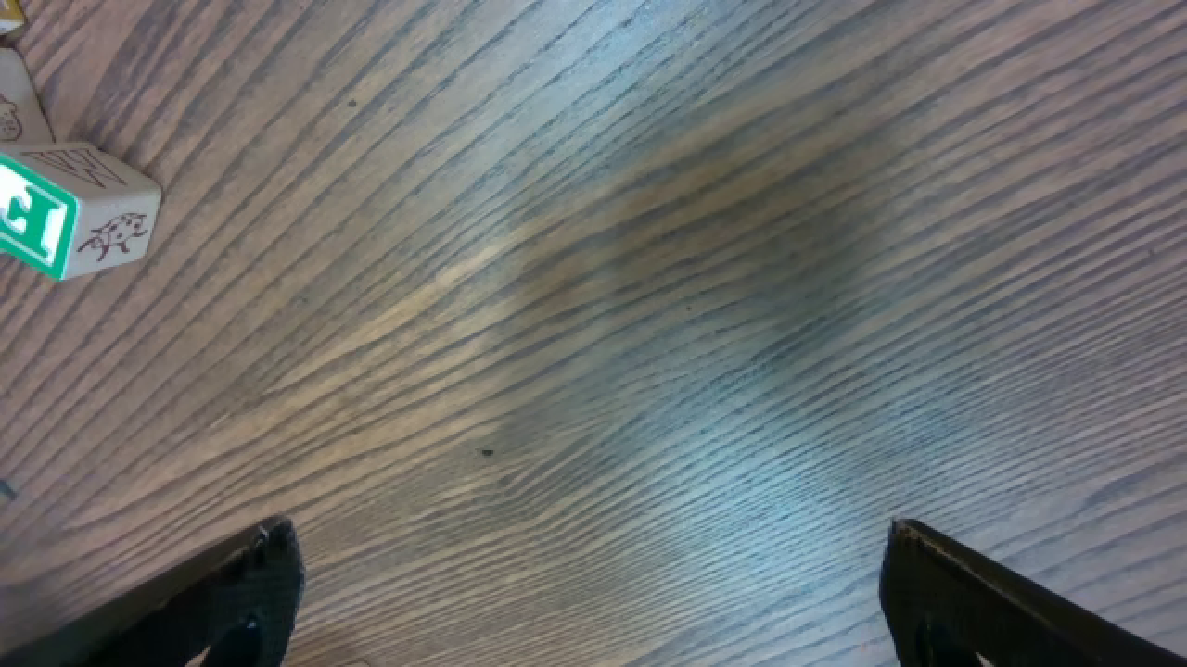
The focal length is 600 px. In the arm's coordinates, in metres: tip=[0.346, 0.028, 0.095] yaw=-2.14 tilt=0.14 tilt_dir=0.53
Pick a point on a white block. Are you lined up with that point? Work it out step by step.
White block: at (80, 202)
Where the gripper would land: (631, 325)
Error right in the image ≈ -0.159 m
Error up in the image ≈ 0.039 m
Image right, in the arm's axes = (cos(yaw), sin(yaw)) = (cos(-2.14), sin(-2.14)) = (-0.539, -0.842)
Image up, in the arm's axes = (-sin(yaw), cos(yaw)) = (0.842, -0.539)
Move = error right × image right + error up × image up = -0.159 × (-0.539, -0.842) + 0.039 × (0.842, -0.539) = (0.119, 0.113) m
New position = tip + move = (0.346, 0.028) + (0.119, 0.113) = (0.465, 0.141) m
Length of the move = √(0.119² + 0.113²) = 0.164 m
Lined up (within 0.02 m)? 0.164 ≥ 0.02, so no
